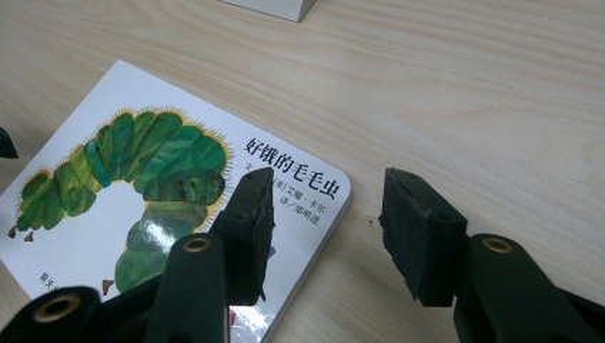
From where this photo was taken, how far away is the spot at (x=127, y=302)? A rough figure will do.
Around 61 mm

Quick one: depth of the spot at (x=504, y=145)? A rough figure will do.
Around 137 mm

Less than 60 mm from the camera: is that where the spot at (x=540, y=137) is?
No

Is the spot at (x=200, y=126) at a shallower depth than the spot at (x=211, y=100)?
Yes

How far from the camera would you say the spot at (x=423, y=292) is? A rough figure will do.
Around 74 mm

